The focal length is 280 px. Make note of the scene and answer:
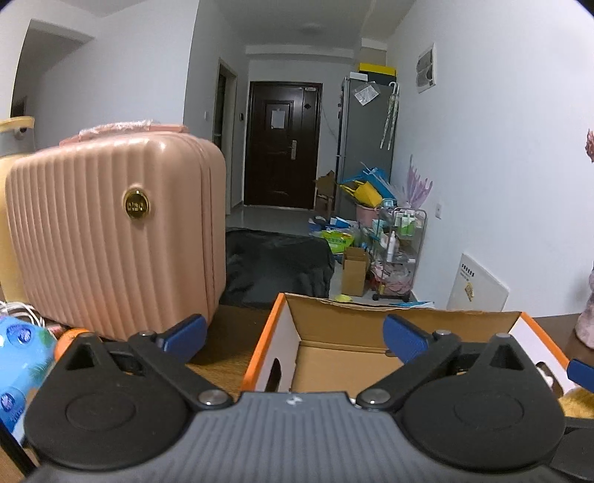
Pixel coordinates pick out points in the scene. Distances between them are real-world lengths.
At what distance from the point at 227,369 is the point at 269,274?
0.802 m

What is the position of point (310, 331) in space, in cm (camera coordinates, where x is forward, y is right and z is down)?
(32.2, 1.7, 9.9)

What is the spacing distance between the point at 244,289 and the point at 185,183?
0.903m

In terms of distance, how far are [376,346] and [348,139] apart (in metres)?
2.603

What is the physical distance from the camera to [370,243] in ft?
7.213

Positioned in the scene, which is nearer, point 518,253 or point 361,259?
point 518,253

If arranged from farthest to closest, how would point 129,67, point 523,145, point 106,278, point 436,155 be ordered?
1. point 129,67
2. point 436,155
3. point 523,145
4. point 106,278

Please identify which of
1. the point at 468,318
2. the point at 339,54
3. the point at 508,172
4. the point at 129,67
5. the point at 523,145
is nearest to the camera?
the point at 468,318

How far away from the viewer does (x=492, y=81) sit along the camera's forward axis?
865 millimetres

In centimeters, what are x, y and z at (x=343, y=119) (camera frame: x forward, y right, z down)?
(253.0, 47.4, -127.7)

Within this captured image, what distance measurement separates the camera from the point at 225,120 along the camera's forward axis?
11.436ft

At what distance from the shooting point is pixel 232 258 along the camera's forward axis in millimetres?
1123

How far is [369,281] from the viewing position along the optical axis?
209.6cm

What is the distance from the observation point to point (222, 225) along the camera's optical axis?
342mm

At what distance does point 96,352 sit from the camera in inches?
2.75

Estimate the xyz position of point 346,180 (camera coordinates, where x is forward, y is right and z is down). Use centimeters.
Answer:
(269.9, 51.1, -68.4)

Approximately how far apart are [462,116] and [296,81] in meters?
3.450

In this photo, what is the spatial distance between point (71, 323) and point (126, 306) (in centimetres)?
12.3

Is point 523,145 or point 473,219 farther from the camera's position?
point 473,219

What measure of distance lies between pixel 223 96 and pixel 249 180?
1548 millimetres

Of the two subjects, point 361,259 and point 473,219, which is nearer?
point 473,219

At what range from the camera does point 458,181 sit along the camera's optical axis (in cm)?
130.8

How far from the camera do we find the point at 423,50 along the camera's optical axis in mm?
1616
